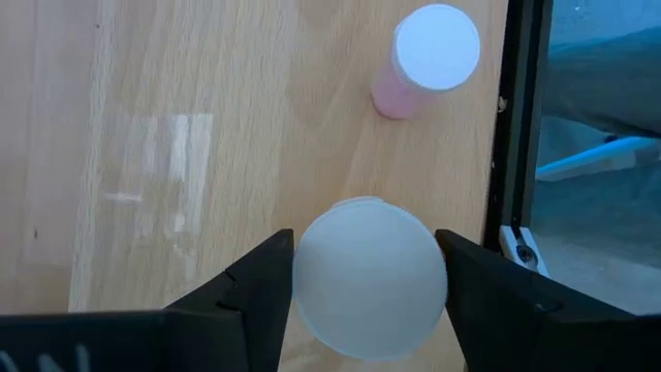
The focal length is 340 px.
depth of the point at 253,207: 16.3 cm
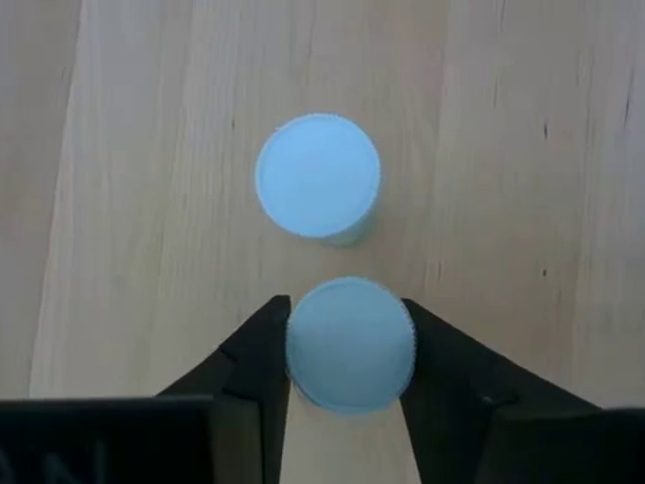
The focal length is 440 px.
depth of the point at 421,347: 8.4 cm
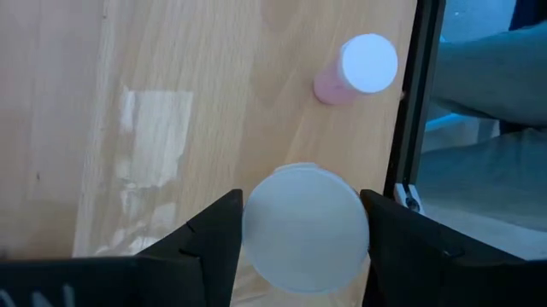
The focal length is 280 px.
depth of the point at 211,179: 18.2 cm
